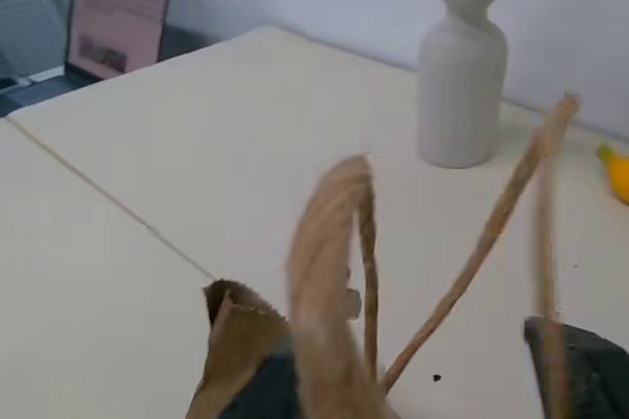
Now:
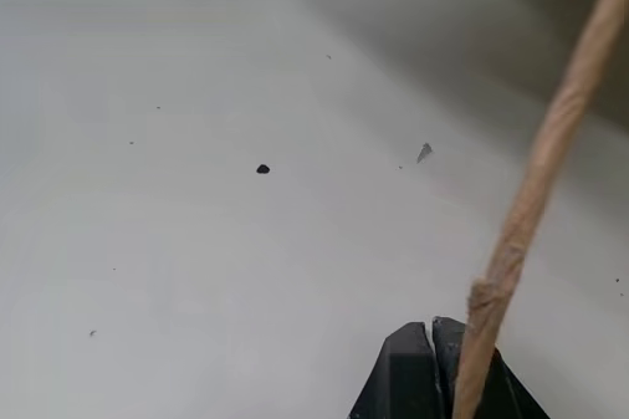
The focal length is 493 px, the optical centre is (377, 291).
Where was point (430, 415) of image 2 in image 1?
on the gripper
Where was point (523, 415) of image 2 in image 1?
on the gripper
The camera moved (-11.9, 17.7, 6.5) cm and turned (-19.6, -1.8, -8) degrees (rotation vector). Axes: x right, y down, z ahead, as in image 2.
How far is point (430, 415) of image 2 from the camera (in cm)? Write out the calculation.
In image 1: it moves with the camera, so can't triangulate
Estimated depth ≈ 6.7 cm
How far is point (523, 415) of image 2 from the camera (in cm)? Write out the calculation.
In image 1: it moves with the camera, so can't triangulate
Estimated depth ≈ 6.8 cm
